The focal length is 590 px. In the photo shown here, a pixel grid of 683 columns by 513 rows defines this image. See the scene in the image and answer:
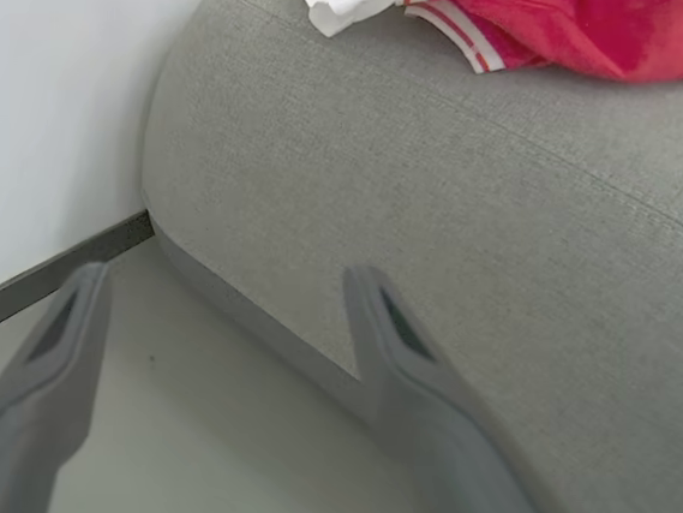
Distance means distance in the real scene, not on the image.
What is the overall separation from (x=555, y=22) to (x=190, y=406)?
42.1cm

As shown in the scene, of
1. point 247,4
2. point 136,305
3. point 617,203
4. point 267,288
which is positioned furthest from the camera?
point 136,305

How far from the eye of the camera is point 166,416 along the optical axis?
0.526 m

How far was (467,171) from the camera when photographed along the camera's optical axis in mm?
372

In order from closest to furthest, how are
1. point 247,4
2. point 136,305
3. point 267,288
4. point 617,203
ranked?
point 617,203
point 247,4
point 267,288
point 136,305

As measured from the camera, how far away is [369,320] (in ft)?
0.314

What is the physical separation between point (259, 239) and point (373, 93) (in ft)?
0.499

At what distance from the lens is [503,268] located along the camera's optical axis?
377mm

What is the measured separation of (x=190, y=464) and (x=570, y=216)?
1.166ft

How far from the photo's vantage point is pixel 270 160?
1.410 feet

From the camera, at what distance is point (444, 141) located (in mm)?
374

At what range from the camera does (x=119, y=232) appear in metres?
0.624

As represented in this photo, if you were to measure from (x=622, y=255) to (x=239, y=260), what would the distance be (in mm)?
277

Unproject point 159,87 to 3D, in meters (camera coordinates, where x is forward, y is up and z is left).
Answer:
(0.486, 0.146, 0.156)

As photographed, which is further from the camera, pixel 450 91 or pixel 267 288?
pixel 267 288

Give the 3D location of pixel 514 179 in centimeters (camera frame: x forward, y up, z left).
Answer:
(36.4, 4.5, -10.0)

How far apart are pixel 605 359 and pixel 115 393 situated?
1.275 feet

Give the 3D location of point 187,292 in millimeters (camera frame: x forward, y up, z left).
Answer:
(619, -40, 162)

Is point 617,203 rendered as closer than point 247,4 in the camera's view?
Yes

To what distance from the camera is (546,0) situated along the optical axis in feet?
1.120

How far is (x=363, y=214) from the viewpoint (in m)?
0.409

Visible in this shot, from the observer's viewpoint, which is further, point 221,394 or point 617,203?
point 221,394
